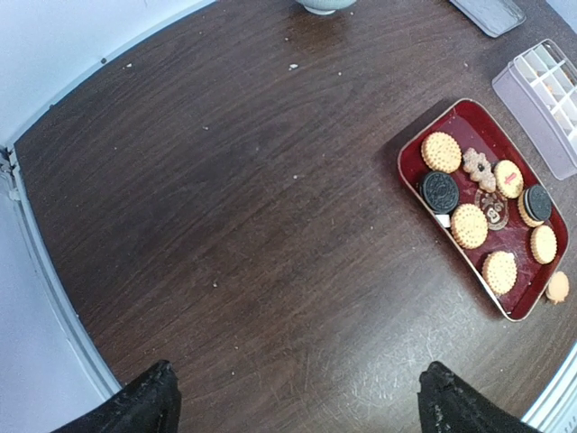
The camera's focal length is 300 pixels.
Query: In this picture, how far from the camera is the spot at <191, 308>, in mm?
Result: 269 mm
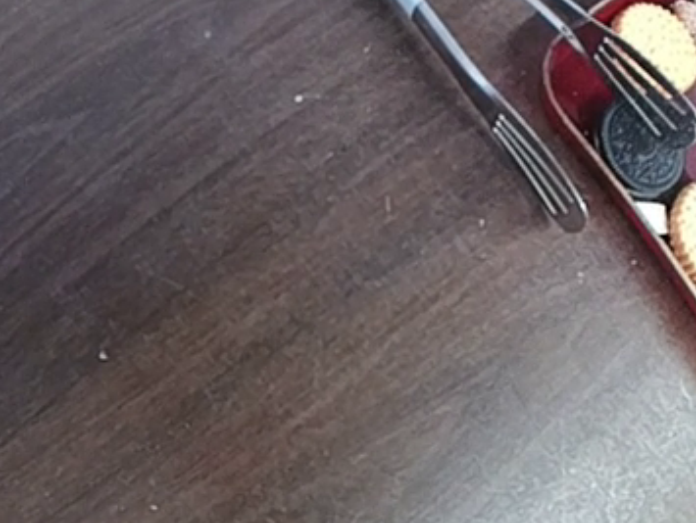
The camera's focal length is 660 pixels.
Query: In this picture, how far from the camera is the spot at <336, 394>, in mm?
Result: 250 mm
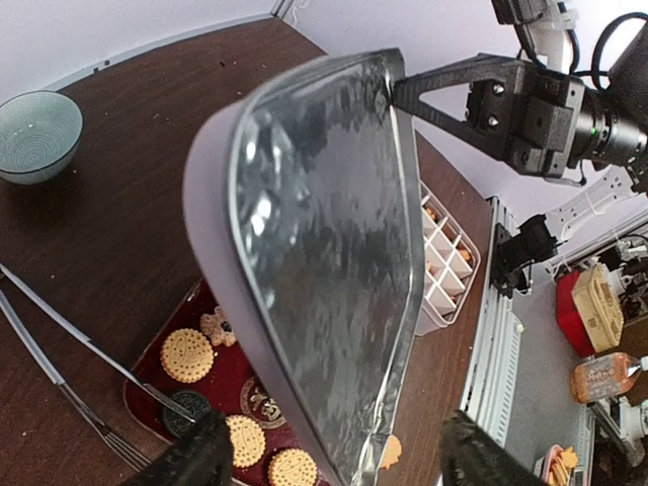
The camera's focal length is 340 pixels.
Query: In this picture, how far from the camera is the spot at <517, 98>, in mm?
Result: 171 mm
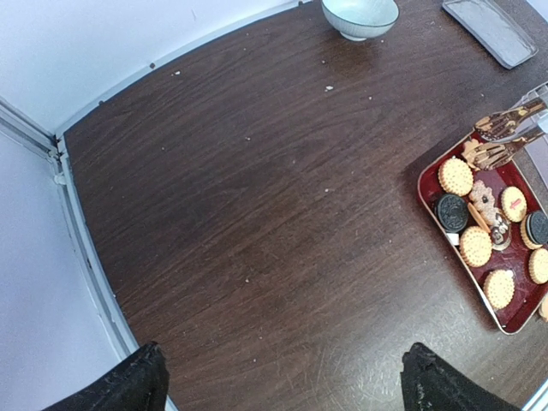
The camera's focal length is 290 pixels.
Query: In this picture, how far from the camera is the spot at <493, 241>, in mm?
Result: 294 mm
